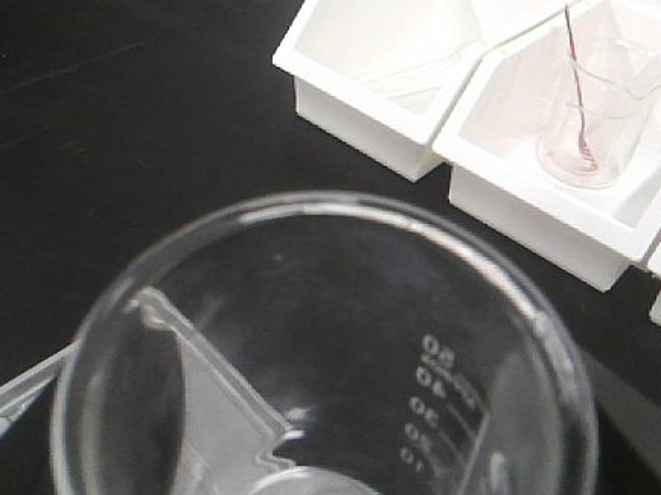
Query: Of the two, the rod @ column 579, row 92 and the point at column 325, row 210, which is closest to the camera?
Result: The point at column 325, row 210
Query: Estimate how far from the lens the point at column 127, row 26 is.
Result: 785 mm
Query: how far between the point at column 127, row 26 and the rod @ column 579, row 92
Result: 467 mm
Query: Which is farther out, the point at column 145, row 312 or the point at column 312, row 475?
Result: The point at column 312, row 475
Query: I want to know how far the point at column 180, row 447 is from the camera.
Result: 106 mm
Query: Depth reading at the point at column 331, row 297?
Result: 113 mm
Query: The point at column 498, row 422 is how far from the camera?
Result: 101 mm
